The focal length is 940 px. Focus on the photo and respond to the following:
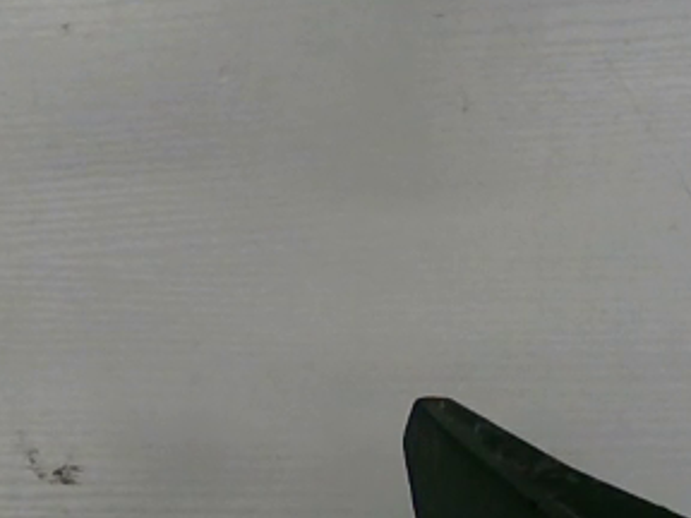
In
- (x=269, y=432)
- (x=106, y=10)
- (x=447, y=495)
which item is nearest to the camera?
(x=447, y=495)

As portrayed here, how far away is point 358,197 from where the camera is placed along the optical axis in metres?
0.269

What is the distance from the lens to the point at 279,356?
27.2cm

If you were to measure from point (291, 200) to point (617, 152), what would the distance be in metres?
0.091

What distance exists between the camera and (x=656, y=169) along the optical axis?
0.280 metres

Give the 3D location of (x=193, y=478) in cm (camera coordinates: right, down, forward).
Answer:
(-4.5, 6.5, 27.3)

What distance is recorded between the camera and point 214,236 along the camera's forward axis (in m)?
0.265

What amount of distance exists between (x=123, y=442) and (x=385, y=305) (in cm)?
8.6

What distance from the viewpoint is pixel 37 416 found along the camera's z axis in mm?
264

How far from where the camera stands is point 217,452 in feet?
0.896

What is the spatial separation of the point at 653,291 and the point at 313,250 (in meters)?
0.097

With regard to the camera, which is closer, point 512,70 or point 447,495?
point 447,495

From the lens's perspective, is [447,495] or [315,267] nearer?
[447,495]

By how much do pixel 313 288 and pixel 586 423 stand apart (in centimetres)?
8.9

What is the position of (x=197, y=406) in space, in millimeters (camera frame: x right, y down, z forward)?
(-43, 43, 271)

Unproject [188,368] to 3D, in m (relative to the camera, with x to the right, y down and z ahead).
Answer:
(-0.046, 0.032, 0.269)

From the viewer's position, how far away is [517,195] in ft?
0.903

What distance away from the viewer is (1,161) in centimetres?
25.4

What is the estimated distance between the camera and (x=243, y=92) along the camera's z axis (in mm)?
261

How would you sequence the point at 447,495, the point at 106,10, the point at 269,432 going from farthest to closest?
1. the point at 269,432
2. the point at 106,10
3. the point at 447,495
